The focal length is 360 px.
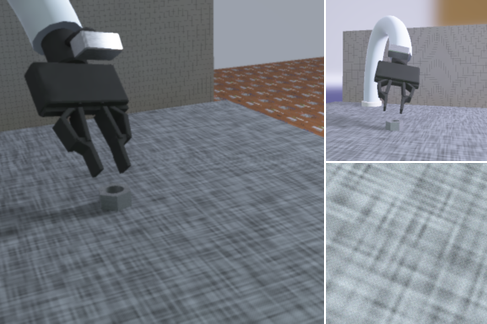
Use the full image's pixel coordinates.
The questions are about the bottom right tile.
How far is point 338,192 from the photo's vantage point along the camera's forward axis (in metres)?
0.225

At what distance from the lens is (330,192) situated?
0.224 meters

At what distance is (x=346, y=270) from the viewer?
0.200 m

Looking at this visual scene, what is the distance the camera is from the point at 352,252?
0.673ft

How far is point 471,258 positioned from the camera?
209mm

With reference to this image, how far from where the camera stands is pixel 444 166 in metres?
0.242

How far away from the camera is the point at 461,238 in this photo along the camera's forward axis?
215 mm

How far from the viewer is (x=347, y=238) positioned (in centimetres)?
20.9
